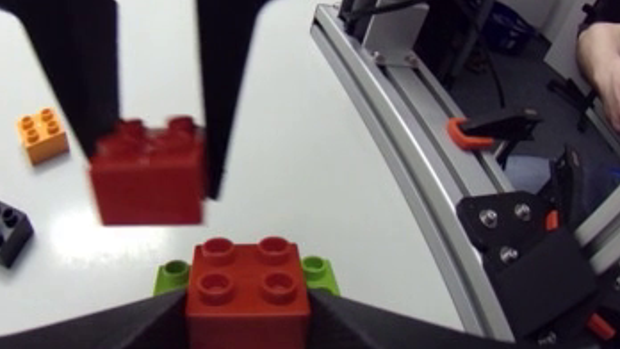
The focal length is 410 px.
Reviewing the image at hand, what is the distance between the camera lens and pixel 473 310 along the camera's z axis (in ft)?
0.781

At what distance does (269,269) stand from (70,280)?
0.488ft

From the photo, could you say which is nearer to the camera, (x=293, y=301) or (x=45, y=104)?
(x=293, y=301)

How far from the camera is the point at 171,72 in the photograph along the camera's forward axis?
0.339 m

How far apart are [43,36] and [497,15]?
9.548ft

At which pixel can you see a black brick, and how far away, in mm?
[0, 228], 181 mm

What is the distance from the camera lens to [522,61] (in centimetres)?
263.1

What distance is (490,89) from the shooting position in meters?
2.097

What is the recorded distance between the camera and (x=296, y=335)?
0.102 m

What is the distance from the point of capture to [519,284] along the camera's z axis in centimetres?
20.8

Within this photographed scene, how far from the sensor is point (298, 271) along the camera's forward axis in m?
0.116

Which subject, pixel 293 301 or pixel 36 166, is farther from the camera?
pixel 36 166

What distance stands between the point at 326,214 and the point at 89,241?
0.157m

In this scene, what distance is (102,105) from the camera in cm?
11.6

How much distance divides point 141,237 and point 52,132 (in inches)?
3.97

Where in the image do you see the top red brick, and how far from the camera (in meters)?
(248, 296), 0.105 meters

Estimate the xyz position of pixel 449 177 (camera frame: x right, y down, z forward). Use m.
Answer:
(0.101, 0.001, 0.280)

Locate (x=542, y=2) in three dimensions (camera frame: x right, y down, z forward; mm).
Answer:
(2039, -1448, 2823)

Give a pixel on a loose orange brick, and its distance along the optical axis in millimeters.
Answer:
(43, 132), 234 millimeters
